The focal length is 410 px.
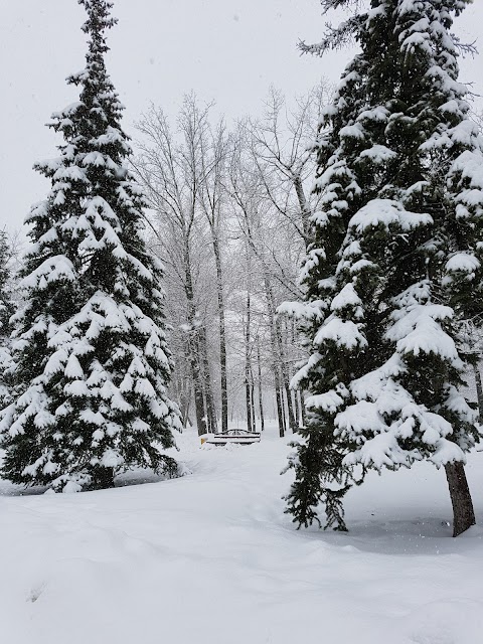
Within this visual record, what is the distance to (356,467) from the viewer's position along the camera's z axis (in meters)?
10.4

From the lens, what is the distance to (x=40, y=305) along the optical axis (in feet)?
31.8

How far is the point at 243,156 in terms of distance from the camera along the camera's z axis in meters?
21.2

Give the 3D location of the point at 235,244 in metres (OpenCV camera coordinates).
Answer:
(-0.30, -4.17, 21.89)

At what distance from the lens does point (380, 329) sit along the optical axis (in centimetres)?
620

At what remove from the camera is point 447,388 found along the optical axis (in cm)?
574

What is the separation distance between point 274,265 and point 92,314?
352 inches

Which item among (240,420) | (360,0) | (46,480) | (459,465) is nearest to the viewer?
(459,465)

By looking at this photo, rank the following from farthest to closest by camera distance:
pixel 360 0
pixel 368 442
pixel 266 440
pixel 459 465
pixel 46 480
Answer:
pixel 266 440 → pixel 46 480 → pixel 360 0 → pixel 459 465 → pixel 368 442

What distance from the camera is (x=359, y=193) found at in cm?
606

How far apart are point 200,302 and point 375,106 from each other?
16.1 meters

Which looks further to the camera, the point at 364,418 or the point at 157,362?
the point at 157,362

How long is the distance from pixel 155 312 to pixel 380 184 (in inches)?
270

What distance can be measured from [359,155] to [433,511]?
6.31 metres

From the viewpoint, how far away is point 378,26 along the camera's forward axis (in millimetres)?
6230

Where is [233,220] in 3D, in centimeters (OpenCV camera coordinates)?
(-41, -547, 2214)

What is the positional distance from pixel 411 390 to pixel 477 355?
1254 mm

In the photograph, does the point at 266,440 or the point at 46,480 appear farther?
the point at 266,440

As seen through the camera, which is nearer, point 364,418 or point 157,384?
point 364,418

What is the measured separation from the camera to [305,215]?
15188 millimetres

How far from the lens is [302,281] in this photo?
6.45 meters

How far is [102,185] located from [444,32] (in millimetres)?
7879

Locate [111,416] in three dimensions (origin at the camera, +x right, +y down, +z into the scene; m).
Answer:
(-2.84, 2.05, 8.92)
